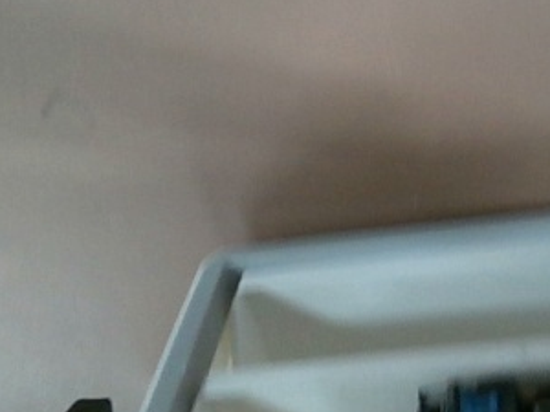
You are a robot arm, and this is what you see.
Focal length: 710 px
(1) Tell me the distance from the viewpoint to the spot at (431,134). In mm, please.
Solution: 318 mm
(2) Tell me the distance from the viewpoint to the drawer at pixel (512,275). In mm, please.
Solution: 322 mm
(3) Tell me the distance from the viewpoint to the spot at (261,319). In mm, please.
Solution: 354 mm
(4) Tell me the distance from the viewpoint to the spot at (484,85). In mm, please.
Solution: 299 mm
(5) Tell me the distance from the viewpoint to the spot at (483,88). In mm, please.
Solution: 301 mm
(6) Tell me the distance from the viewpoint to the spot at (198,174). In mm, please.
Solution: 355 mm
